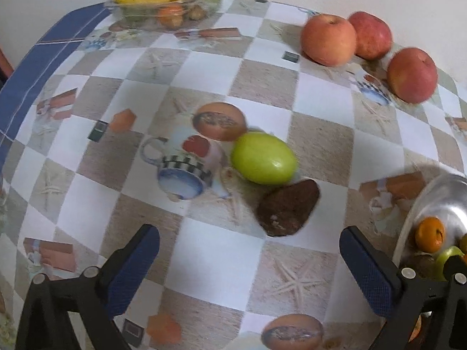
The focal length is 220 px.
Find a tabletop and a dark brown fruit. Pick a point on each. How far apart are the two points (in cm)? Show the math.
Tabletop: at (318, 140), depth ~ 19.2 cm
Dark brown fruit: at (288, 209), depth ~ 14.2 cm
Gap in the image plane ~ 6.4 cm
Depth gap = 19.2 - 14.2 = 5.0 cm
Total distance = sqrt(gap in the image plane**2 + depth gap**2) = sqrt(6.4**2 + 5.0**2) = 8.1 cm
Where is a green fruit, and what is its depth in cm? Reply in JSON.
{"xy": [264, 157], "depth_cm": 15.1}
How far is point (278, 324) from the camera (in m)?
0.13
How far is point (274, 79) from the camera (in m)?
0.22
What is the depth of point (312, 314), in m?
0.14
